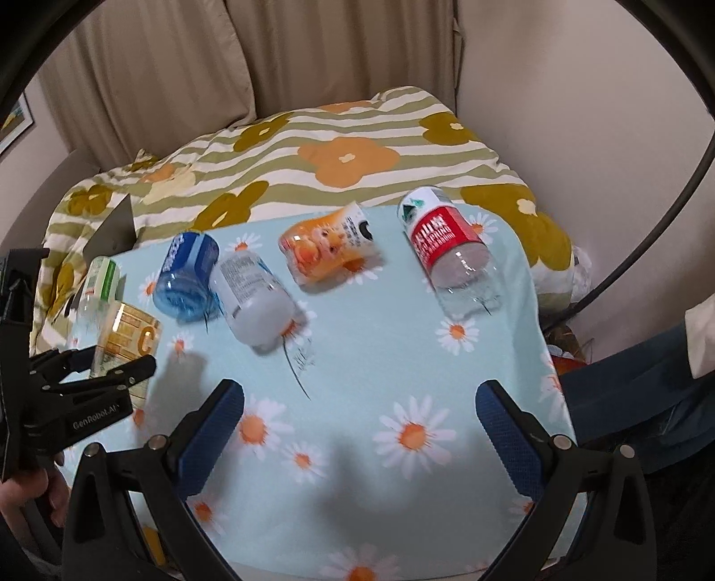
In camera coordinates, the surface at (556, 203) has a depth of 61.2 cm.
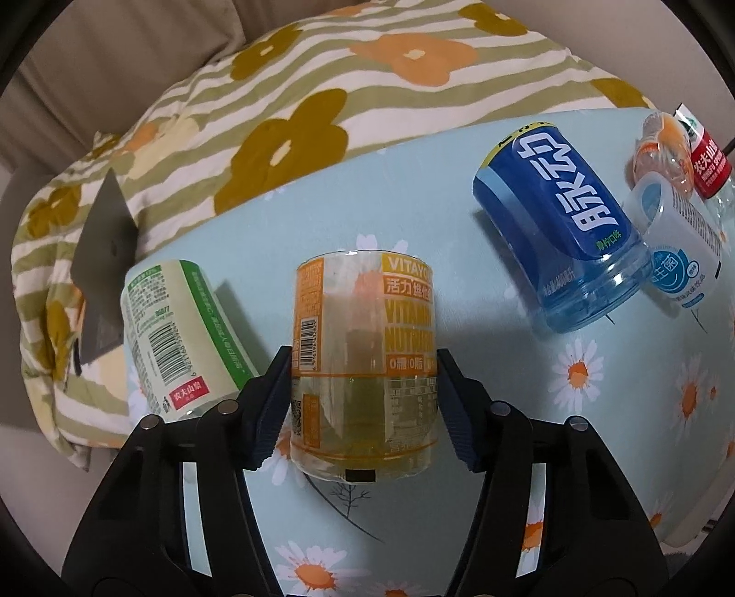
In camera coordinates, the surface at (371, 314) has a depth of 8.9 cm.
